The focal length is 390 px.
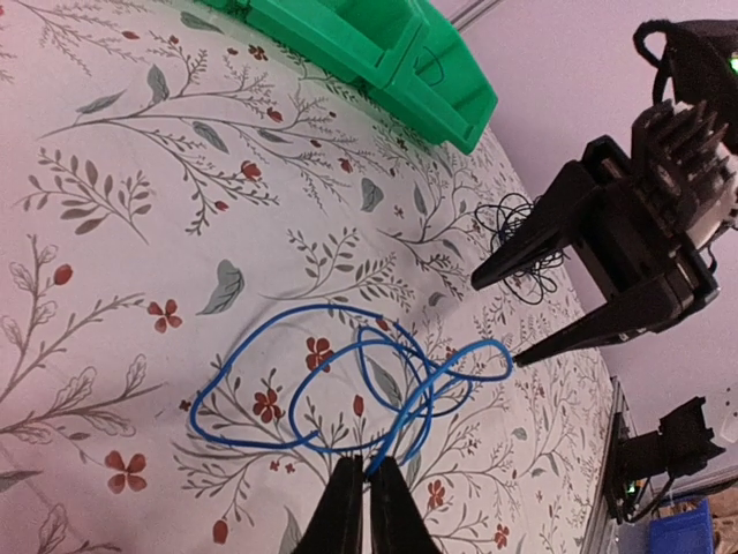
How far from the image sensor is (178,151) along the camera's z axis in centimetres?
15.5

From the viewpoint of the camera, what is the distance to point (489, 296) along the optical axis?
315 mm

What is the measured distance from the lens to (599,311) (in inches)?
5.99

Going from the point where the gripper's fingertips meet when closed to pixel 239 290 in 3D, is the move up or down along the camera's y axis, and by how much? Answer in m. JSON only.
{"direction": "up", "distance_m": 0.044}

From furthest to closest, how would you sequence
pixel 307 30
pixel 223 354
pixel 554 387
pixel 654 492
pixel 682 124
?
1. pixel 654 492
2. pixel 554 387
3. pixel 307 30
4. pixel 223 354
5. pixel 682 124

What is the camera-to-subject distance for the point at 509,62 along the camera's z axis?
0.629 meters

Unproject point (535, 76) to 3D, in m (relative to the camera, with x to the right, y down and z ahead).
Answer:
(0.307, -0.351, 0.605)

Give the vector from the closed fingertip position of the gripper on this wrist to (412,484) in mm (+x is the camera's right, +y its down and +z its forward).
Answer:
(22, 50, 76)

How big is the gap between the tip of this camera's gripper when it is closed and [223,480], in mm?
54

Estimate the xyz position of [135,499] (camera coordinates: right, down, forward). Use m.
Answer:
(-0.068, 0.068, 0.090)

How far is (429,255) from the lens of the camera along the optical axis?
0.888 feet

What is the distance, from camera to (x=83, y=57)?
131 millimetres

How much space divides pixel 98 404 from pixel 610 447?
1.828 ft

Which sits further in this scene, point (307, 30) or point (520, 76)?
point (520, 76)

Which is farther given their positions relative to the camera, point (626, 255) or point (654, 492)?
point (654, 492)

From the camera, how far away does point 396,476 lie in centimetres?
8.1

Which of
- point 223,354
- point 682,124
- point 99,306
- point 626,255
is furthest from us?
point 626,255

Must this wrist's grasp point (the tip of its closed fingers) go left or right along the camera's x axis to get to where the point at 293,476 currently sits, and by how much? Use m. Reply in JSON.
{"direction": "left", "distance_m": 0.027}

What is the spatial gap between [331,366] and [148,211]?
100mm

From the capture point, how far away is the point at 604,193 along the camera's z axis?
0.160 m

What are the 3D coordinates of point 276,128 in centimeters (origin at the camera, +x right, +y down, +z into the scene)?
(-5.1, -8.1, 21.0)

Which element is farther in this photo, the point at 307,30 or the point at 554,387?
the point at 554,387

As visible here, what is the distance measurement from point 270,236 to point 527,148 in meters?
0.612

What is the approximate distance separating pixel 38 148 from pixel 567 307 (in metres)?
0.577

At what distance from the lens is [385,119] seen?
0.321 meters

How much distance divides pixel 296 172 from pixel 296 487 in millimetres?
155

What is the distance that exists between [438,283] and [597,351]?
1.481ft
